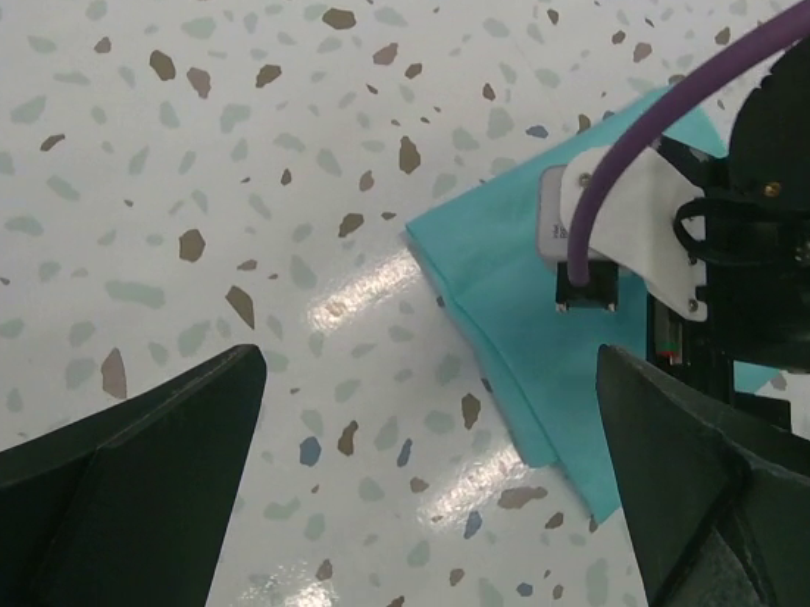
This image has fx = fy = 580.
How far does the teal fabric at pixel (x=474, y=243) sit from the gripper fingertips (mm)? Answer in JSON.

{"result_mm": 221}

